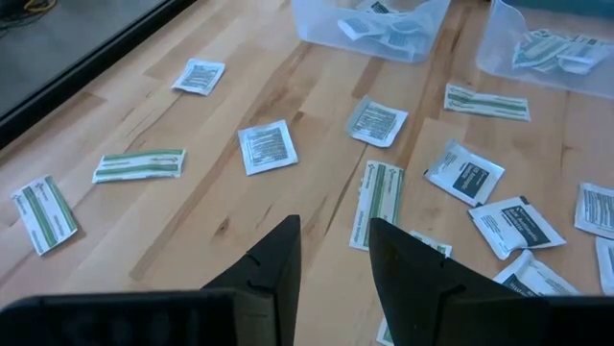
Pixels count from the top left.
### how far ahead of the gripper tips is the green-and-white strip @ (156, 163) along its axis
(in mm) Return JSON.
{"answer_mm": 198}

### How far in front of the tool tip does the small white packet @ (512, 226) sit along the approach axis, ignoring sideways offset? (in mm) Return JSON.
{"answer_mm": 129}

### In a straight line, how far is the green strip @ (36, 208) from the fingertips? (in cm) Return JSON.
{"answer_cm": 32.0}

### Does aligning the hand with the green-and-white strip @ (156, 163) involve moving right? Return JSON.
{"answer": false}

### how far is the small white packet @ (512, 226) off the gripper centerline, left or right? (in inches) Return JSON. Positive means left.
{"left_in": -6.2}

